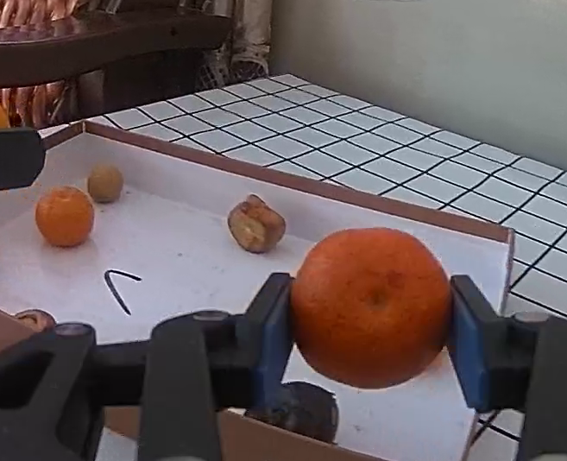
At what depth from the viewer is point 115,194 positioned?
1.541ft

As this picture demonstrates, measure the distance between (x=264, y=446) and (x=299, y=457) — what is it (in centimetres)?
1.3

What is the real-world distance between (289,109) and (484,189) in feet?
0.800

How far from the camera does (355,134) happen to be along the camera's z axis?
2.108ft

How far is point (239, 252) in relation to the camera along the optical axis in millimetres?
428

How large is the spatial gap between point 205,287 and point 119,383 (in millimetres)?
299

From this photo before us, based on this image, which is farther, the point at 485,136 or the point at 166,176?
the point at 485,136

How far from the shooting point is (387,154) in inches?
23.78

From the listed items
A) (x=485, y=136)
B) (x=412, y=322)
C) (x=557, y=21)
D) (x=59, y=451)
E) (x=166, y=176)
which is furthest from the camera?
(x=485, y=136)

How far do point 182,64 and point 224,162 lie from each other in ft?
1.330

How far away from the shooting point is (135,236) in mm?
435

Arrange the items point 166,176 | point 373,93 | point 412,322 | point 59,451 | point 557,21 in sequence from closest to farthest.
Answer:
point 59,451 → point 412,322 → point 166,176 → point 557,21 → point 373,93

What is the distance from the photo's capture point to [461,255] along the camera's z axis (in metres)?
0.403

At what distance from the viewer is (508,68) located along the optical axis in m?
0.639

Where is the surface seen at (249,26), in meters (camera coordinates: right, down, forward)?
(-0.048, -0.269, 0.829)

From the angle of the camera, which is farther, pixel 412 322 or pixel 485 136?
pixel 485 136

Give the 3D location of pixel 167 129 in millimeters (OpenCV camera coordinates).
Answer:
(-114, -95, 617)

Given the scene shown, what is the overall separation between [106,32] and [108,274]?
0.373 meters

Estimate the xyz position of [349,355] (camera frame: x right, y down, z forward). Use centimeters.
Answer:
(1.3, 2.5, 12.9)

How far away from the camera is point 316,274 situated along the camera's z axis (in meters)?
0.135

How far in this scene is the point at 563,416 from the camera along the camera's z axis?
6.9 centimetres

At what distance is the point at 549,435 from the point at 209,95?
686 millimetres

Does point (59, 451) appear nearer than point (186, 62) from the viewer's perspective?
Yes
